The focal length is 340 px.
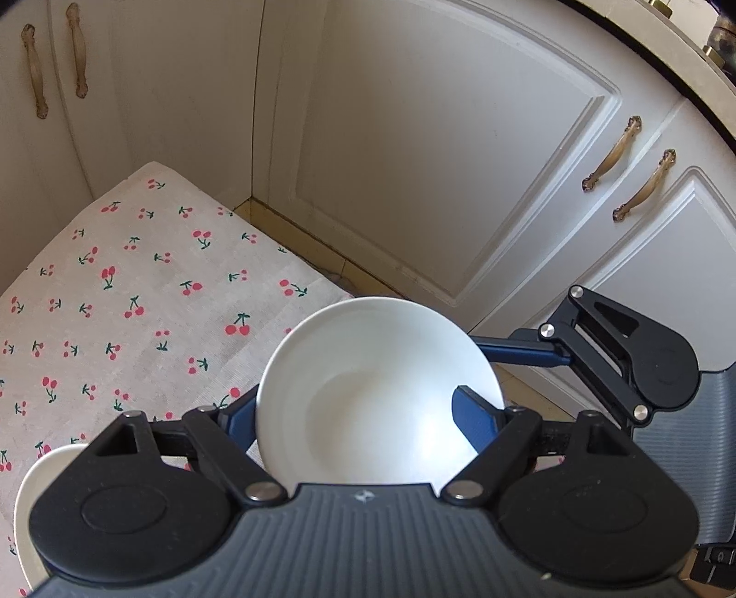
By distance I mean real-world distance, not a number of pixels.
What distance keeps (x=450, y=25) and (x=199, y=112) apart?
440mm

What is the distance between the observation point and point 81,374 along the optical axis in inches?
5.99

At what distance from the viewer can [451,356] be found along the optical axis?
0.16 meters

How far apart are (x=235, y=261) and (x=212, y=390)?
0.09 m

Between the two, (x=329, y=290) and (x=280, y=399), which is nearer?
(x=280, y=399)

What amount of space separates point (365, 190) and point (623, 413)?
0.60m

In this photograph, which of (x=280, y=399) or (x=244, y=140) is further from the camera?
(x=244, y=140)

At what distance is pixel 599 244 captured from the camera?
422 millimetres

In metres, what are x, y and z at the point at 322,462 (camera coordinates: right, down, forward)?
(-0.018, 0.065, 0.136)

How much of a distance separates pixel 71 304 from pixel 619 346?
0.32 meters

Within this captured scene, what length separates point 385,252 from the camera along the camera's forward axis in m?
0.72

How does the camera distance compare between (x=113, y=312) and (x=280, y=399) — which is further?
(x=113, y=312)

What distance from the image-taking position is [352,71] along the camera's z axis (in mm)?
457

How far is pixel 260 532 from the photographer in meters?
0.05

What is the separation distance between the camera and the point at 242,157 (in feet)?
2.27

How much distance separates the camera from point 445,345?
0.521ft

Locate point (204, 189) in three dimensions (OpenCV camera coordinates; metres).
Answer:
(-0.347, -0.258, 0.651)

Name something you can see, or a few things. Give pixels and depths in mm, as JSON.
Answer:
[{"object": "bowl", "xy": [368, 391], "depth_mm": 162}]
